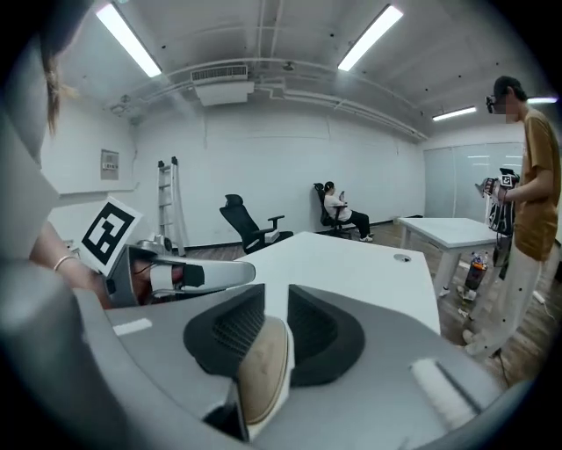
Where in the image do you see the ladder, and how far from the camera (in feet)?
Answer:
column 169, row 206, 6.7 feet
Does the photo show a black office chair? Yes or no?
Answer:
Yes
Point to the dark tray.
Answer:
I can't answer that: there isn't a dark tray in the photo.
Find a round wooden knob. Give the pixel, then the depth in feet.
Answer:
I don't see any round wooden knob in this image.
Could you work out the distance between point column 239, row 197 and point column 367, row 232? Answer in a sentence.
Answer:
Point column 239, row 197 and point column 367, row 232 sit about 7.2 feet from each other.
